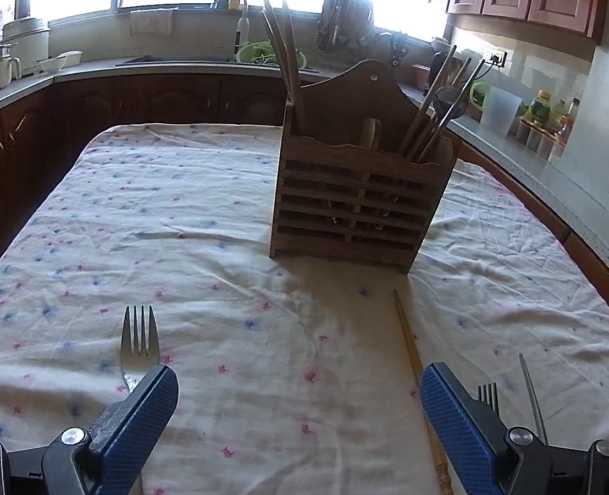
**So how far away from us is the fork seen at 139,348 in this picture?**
about 0.203 metres

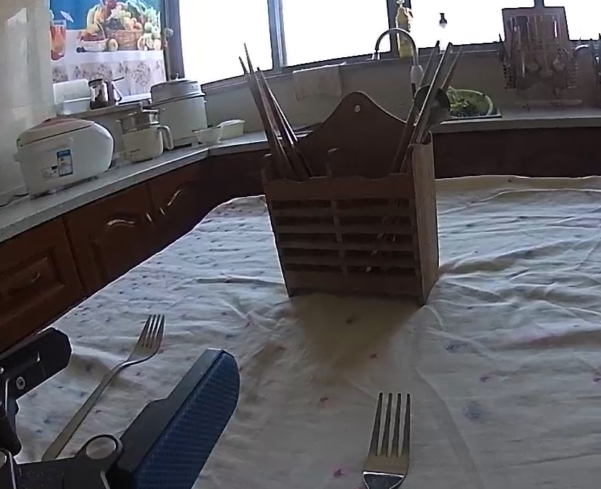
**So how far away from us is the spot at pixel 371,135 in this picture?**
about 0.409 metres

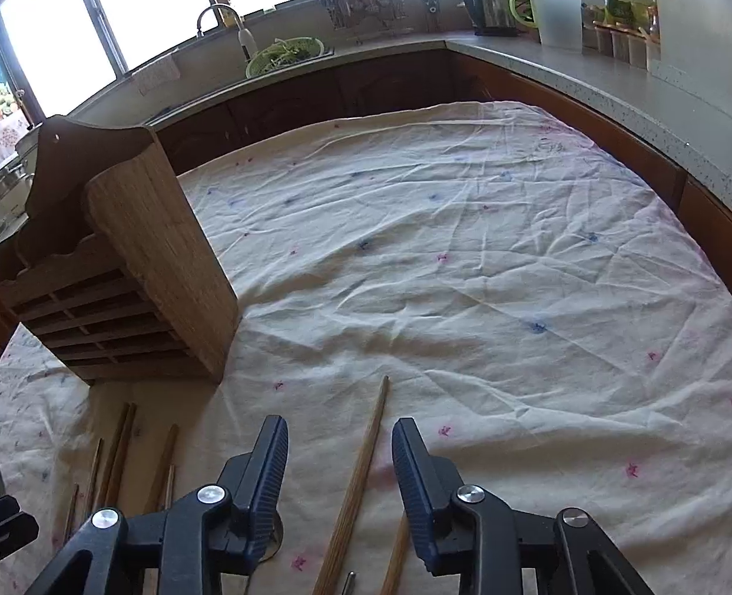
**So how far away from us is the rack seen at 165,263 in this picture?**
about 0.165 metres

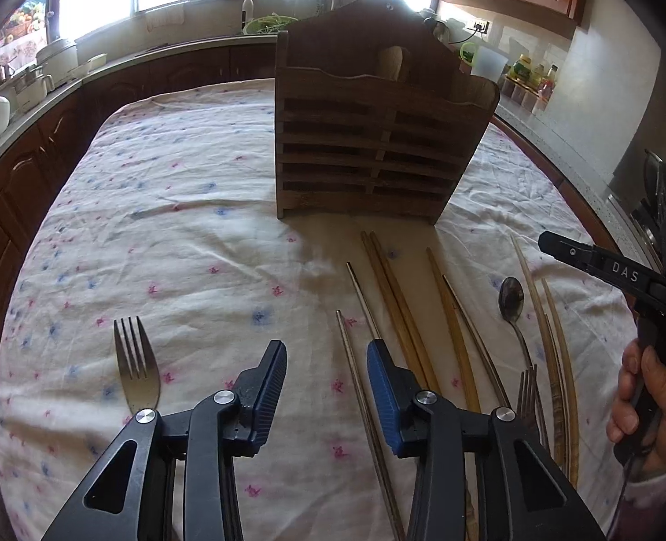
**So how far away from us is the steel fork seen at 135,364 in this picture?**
about 0.120 metres

